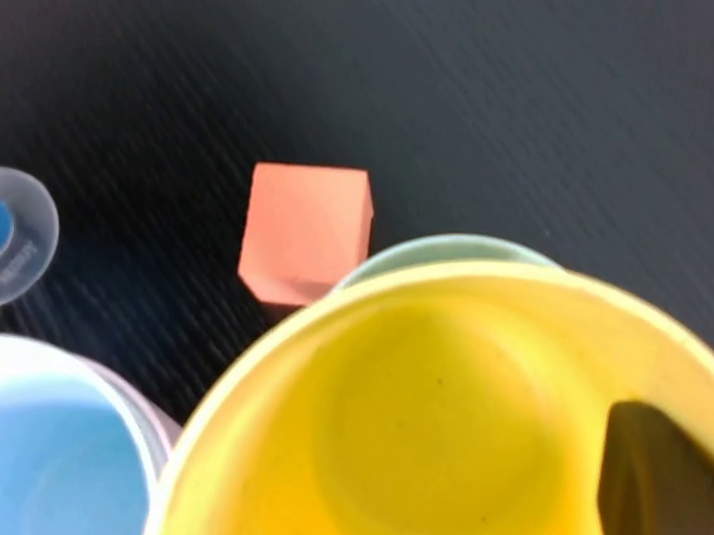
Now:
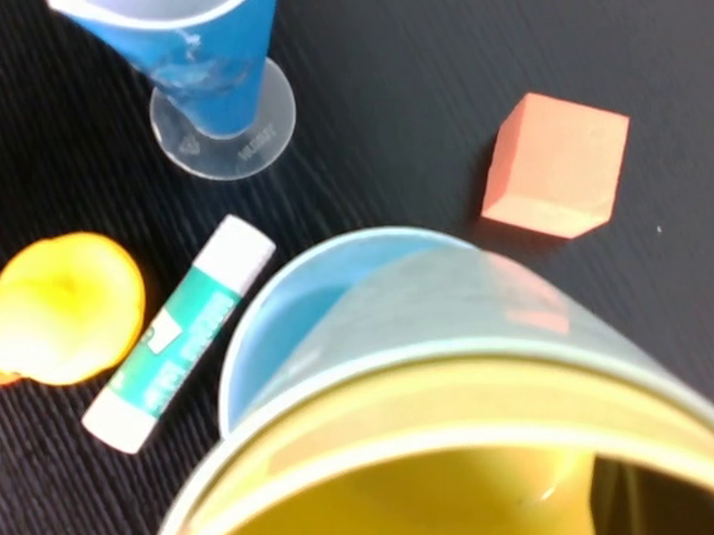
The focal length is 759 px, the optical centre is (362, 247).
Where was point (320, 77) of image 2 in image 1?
[85, 185]
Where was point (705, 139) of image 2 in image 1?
[506, 182]
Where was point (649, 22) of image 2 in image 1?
[429, 73]
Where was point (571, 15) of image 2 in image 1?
[344, 81]
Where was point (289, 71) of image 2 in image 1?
[50, 184]
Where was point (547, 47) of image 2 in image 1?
[322, 116]
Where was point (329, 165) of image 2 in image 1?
[98, 274]
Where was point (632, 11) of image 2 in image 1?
[410, 66]
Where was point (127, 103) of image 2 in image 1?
out of view
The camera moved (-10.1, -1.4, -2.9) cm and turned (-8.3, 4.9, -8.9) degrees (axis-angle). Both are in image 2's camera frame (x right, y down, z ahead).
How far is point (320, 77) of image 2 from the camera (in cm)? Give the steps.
In image 1: (85, 185)
Lens distortion: small
Without the rotation = (85, 185) rotated by (8.3, -4.9, 8.9) degrees = (23, 18)
Disparity in x = 23 - 320 = -297 px
Pixels from centre = 23 - 362 = -339 px
Depth = (focal length · move right - pixels from centre · move ahead) / disparity = (759 · (-10.1) - (-339) · (-2.9)) / (-297) = (-7665.9 - 983.1) / (-297) = -8649 / (-297) = 29.1 cm
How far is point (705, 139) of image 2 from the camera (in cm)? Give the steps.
In image 1: (506, 182)
Lens distortion: small
Without the rotation = (506, 182) rotated by (8.3, -4.9, 8.9) degrees = (459, 90)
Disparity in x = 459 - 705 = -246 px
Pixels from centre = 459 - 362 = 97 px
Depth = (focal length · move right - pixels from centre · move ahead) / disparity = (759 · (-10.1) - 97 · (-2.9)) / (-246) = (-7665.9 - (-281.3)) / (-246) = -7384.6 / (-246) = 30.0 cm
